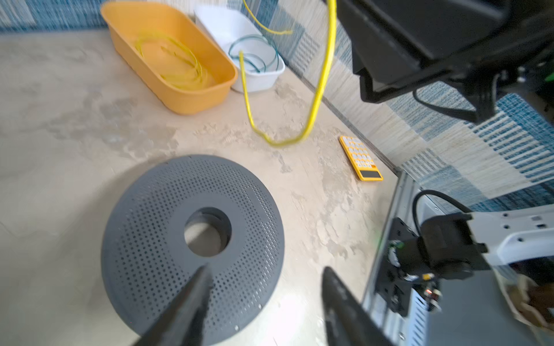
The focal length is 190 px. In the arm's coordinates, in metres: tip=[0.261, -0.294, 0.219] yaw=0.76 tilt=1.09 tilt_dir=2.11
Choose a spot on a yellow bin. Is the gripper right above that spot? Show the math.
Yellow bin: pixel (179, 101)
Spot straight below the gripper: (202, 295)
Offset right in the picture ≈ -0.089 m
Offset up in the picture ≈ 0.272 m
Picture right, in the arm's axes = (cos(yaw), sin(yaw)) = (cos(0.76), sin(0.76)) = (0.725, 0.689)
Picture up, in the arm's axes = (-sin(yaw), cos(yaw)) = (-0.689, 0.725)
Move = offset right * picture right + offset up * picture up = -0.089 * (0.725, 0.689) + 0.272 * (-0.689, 0.725) = (-0.252, 0.136) m
Goal = tip + move = (0.261, -0.294) + (-0.252, 0.136) = (0.009, -0.158) m
Distance to move = sqrt((-0.252)^2 + 0.136^2) = 0.286 m
Lined up (within 0.02 m)? 0.286 >= 0.02, so no
